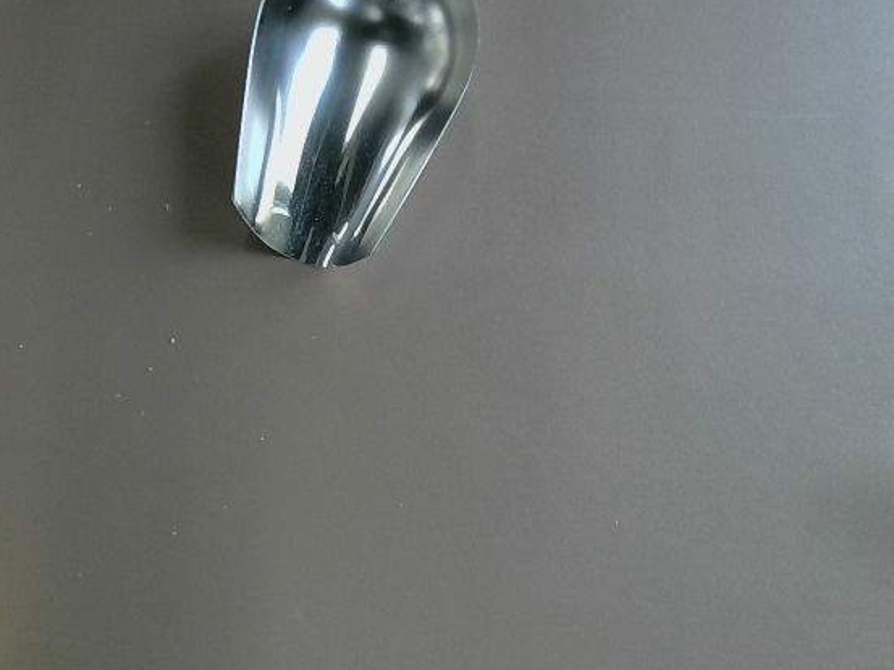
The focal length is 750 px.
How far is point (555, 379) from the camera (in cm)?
34.8
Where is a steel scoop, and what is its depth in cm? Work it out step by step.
Pixel: (364, 49)
Opposite edges: (249, 63), (462, 96)
Apparent size = √((462 − 249)² + (96 − 63)²) = 216 px
True size ≈ 9.4 cm
Distance = focal length × true size ÷ apparent size = 750 × 9.4 ÷ 216 = 32.6 cm
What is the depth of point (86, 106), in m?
0.362
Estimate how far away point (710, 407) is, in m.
0.347
